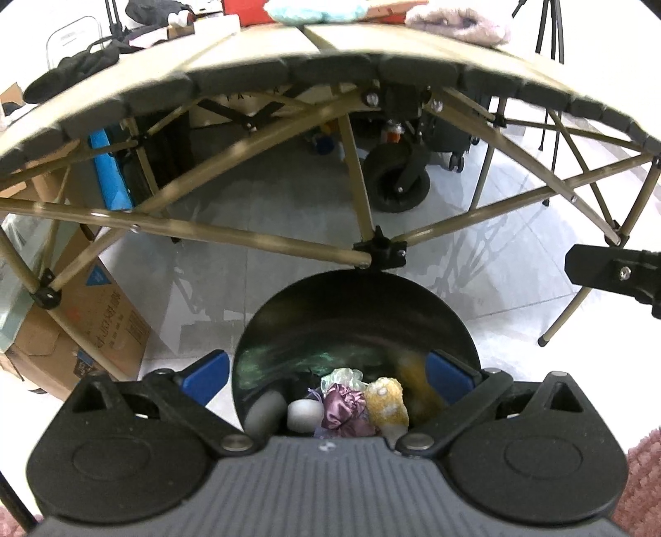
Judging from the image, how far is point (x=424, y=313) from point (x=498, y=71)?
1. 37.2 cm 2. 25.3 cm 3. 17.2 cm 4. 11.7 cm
2

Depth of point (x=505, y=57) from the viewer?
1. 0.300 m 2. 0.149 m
2

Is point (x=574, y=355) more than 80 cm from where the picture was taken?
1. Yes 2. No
2

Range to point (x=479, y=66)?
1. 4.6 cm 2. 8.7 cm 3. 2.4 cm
2

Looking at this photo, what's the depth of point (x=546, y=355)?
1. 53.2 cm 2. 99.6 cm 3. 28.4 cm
1

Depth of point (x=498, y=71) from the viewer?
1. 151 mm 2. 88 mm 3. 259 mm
2

